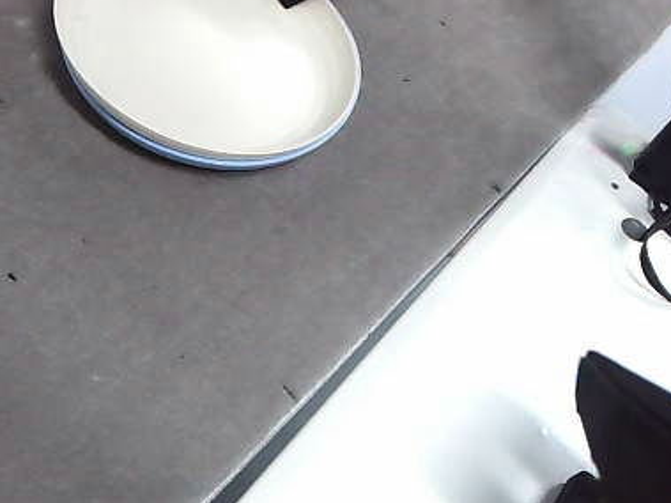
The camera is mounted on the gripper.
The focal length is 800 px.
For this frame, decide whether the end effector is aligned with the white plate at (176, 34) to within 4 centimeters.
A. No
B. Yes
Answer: A
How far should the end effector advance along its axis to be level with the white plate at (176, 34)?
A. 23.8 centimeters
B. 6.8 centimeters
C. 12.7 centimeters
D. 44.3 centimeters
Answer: D
